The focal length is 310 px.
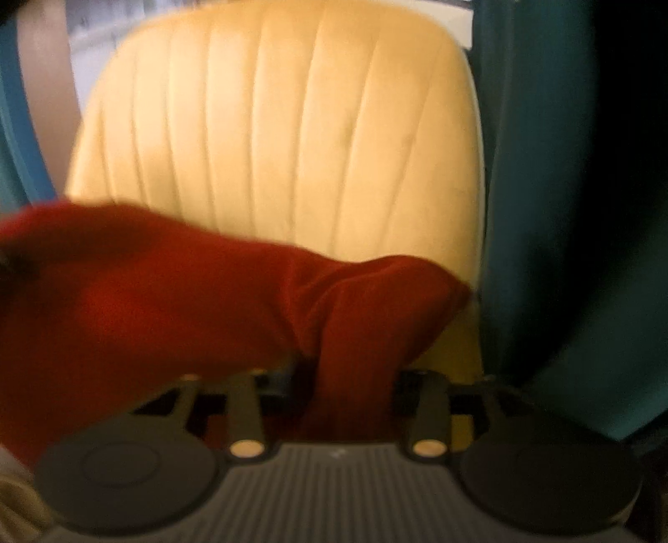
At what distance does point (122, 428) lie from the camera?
57mm

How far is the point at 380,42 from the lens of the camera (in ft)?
0.664

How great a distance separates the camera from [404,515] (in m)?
0.041

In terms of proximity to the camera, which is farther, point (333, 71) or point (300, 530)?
point (333, 71)

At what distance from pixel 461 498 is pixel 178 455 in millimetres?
55

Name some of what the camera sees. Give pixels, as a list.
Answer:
- yellow chair (292, 125)

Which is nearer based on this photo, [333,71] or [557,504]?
[557,504]

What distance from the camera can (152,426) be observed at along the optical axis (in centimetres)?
6.0

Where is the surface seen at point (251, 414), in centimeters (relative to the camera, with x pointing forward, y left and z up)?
(7.2, 2.1, -3.0)

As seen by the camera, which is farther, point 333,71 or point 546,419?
point 333,71

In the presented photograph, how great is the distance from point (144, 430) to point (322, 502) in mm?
45

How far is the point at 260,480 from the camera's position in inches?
1.91

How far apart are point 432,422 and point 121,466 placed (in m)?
0.071

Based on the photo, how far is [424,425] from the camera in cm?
6.7

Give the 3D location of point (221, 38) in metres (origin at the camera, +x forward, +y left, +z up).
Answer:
(0.209, 0.109, 0.243)

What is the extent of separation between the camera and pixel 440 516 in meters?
0.040

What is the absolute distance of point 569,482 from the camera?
0.040 metres

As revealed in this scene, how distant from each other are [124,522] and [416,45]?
0.323 metres
